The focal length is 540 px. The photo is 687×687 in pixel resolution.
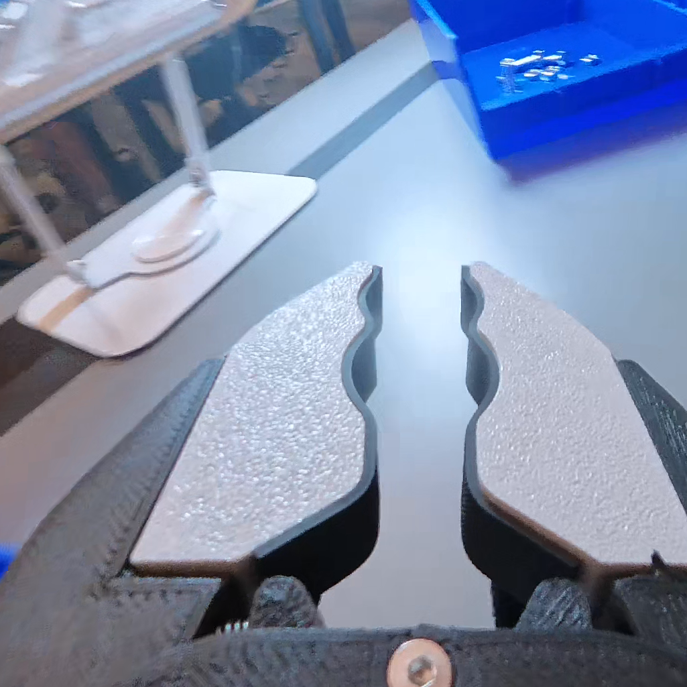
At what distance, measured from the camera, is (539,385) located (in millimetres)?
86

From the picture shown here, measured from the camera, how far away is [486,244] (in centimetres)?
35.2

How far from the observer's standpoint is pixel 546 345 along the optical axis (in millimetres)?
94

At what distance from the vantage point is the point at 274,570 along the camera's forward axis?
0.069 metres

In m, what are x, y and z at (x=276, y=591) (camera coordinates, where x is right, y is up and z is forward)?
(-0.007, -0.027, 0.063)

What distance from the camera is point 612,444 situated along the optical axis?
0.075 m

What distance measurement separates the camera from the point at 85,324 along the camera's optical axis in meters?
0.436

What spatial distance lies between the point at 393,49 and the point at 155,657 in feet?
2.554

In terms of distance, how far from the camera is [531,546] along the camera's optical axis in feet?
0.217

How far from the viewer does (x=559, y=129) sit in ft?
1.319

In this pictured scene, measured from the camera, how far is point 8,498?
33.8 centimetres

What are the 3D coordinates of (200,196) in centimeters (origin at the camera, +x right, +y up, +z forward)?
(-12.9, 14.4, 52.6)

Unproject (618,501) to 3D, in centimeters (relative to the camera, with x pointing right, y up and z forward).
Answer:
(3.6, -2.0, 6.7)
